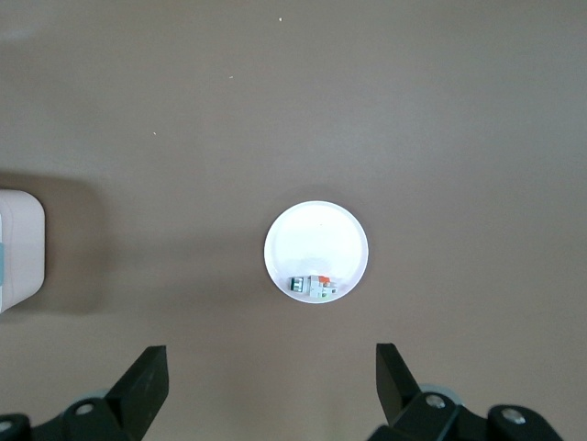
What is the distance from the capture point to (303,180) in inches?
24.95

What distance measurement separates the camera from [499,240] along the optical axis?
64.2 cm

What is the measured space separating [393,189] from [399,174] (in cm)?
3.0

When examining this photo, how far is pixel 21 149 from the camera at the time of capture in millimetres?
631

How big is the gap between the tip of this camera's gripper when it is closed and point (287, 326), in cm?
51.9

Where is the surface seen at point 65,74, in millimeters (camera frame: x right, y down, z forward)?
(-403, -257, 616)

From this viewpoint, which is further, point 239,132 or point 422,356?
point 422,356

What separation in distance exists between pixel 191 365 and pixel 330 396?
0.274 metres

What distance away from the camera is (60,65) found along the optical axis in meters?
0.614

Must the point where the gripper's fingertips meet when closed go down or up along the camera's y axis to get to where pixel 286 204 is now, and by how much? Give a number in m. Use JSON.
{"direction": "up", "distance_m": 0.091}

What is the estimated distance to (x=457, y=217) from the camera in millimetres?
638

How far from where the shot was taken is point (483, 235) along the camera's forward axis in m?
0.641

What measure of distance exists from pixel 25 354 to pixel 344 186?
0.684 meters

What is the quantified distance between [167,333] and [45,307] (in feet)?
0.773

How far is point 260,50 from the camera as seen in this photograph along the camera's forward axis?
60.9 centimetres

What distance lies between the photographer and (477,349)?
666 mm

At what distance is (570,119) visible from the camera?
0.617m

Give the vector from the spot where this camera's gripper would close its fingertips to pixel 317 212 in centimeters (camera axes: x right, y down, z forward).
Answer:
(5.0, -7.6, 47.0)

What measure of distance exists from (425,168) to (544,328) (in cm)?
37.9

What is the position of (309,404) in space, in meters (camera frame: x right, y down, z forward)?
(0.027, 0.352, 0.682)

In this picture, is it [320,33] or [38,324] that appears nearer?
[320,33]

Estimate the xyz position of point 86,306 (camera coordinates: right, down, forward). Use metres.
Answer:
(-0.393, 0.159, 0.663)

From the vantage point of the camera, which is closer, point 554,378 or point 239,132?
point 239,132

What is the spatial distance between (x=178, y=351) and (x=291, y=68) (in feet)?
1.828

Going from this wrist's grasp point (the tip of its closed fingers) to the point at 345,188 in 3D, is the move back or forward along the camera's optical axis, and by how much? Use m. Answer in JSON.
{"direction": "forward", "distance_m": 0.471}
